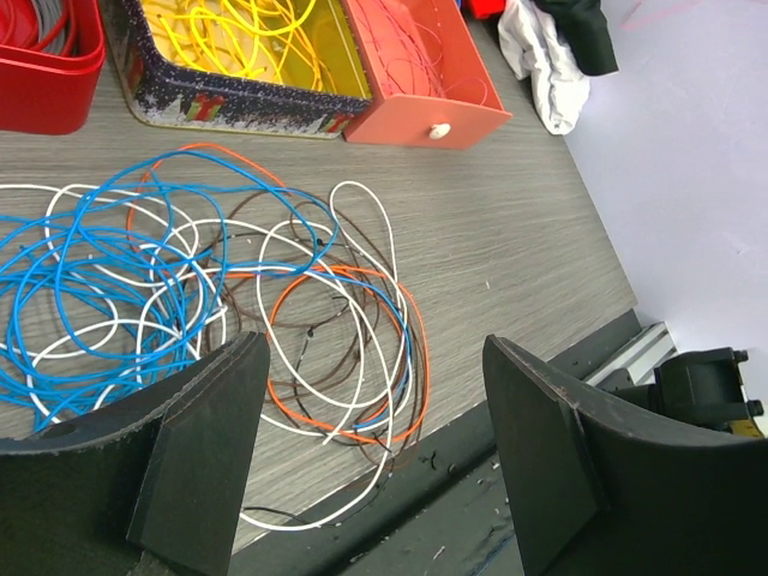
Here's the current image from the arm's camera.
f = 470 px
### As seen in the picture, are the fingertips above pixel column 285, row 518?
yes

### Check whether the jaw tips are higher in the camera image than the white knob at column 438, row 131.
no

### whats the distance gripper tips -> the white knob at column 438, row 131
344 mm

